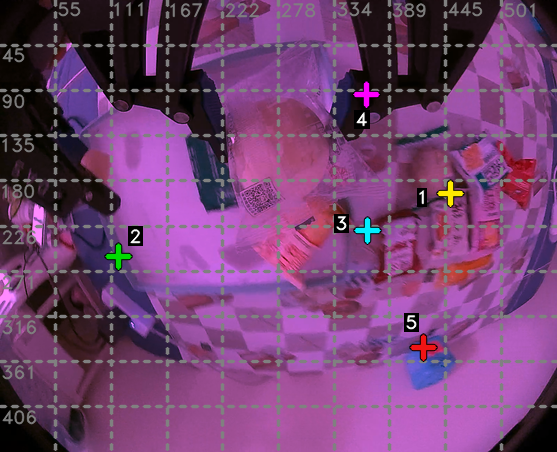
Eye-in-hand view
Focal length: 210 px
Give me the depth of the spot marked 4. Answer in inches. 2.7 inches.
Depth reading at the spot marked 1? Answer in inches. 7.2 inches.
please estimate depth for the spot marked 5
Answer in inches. 10.8 inches.
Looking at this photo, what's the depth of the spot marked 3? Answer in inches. 8.5 inches.
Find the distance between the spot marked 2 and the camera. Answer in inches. 8.9 inches.
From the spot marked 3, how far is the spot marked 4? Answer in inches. 6.9 inches.
